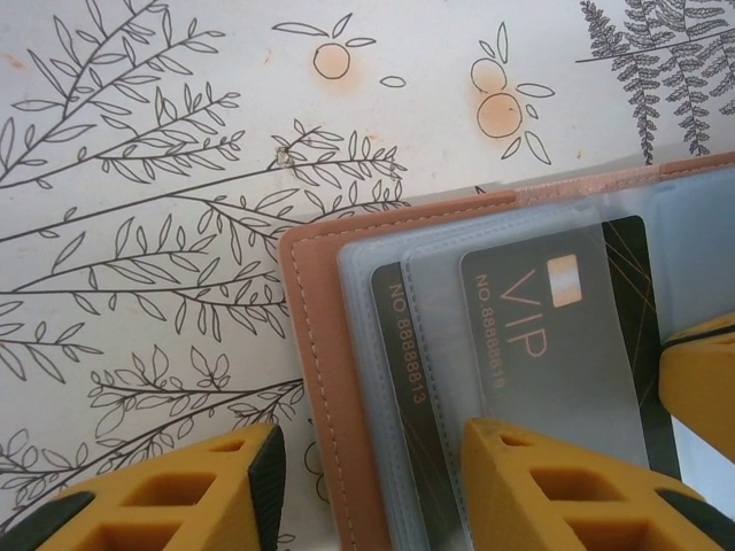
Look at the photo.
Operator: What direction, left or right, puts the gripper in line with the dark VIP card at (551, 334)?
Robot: Right.
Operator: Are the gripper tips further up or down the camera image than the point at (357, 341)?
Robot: Down.
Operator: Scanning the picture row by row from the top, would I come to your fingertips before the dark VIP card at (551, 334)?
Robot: No.
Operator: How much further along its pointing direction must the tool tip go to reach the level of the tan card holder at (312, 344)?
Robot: 12 millimeters.
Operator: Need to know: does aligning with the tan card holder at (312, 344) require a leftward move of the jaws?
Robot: Yes.
